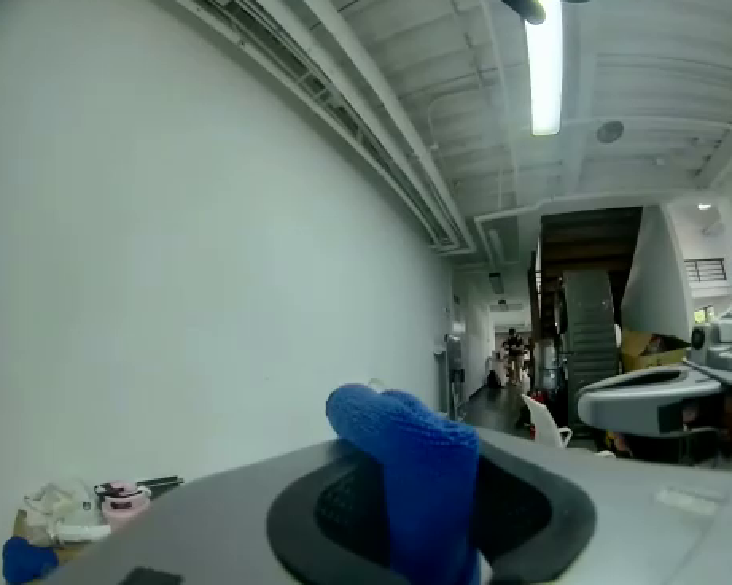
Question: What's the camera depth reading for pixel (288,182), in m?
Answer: 1.32 m

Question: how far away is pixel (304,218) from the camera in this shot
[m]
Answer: 1.40 m

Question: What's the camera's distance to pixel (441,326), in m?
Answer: 3.16 m

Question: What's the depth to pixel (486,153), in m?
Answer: 1.88 m

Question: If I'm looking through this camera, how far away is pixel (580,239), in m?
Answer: 2.23 m

